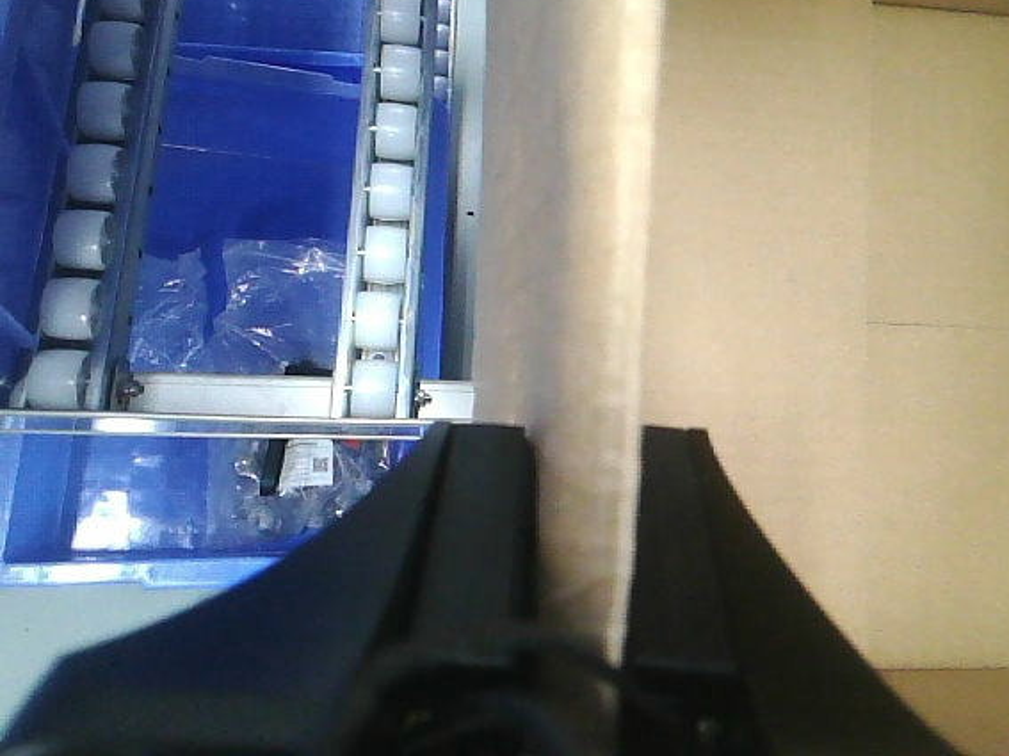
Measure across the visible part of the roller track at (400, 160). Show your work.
True size ≈ 3.7 cm
Edge pixels: (358, 156), (427, 163)
Apparent size = sqrt((427 - 358)^2 + (163 - 156)^2) = 69 px
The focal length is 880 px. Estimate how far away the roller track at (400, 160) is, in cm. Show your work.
Depth = focal length * true size / apparent size = 880 * 3.7 / 69 = 47.2 cm
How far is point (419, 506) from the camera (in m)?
0.093
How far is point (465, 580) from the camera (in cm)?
8.4
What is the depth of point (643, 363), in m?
0.323
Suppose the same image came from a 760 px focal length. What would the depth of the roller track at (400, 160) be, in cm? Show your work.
Depth = focal length * true size / apparent size = 760 * 3.7 / 69 = 40.8 cm
